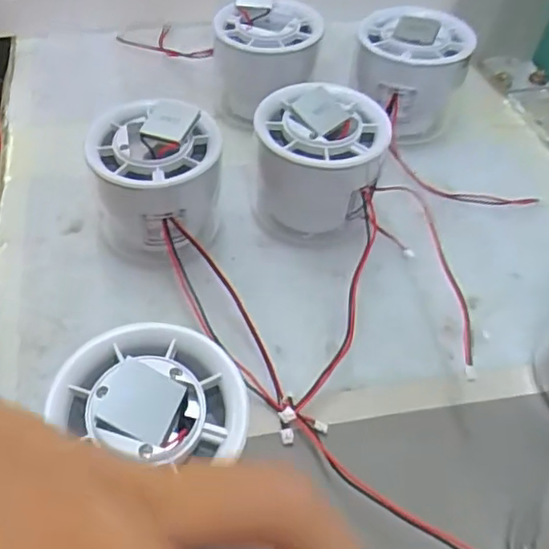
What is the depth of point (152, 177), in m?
0.25
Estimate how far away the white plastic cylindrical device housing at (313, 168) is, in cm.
27.9
